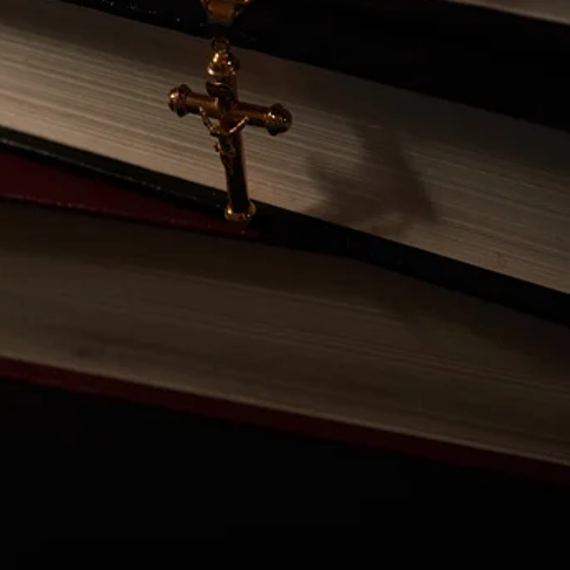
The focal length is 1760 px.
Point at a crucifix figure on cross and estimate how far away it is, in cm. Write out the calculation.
Location: (228, 123)
Endpoints: (212, 42), (250, 218)
Size in the image = √((250 - 212)² + (218 - 42)²) = 180 px
Actual size ≈ 4.1 cm
Depth = focal length · actual size / size in the image = 1760 · 4.1 / 180 = 40.1 cm
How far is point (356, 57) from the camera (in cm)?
38.0
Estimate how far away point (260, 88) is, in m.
0.418
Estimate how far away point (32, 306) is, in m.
0.465
